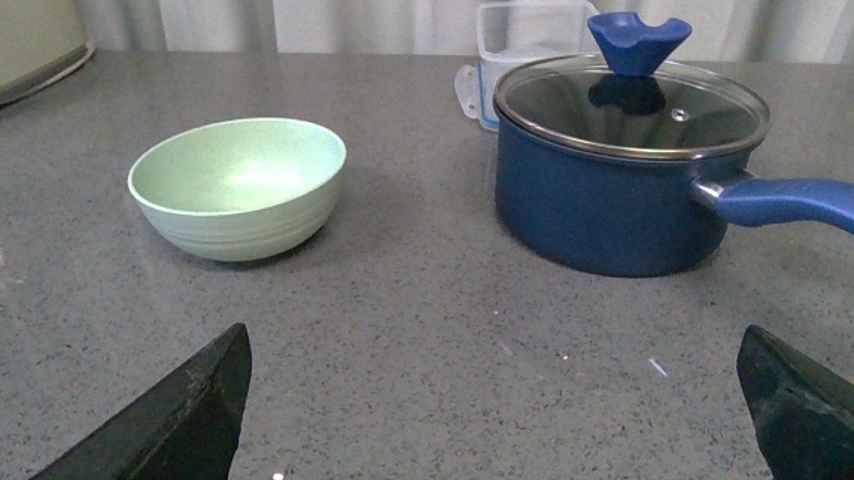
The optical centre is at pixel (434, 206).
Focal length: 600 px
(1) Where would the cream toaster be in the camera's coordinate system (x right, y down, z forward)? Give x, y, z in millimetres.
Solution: (-428, -177, 610)
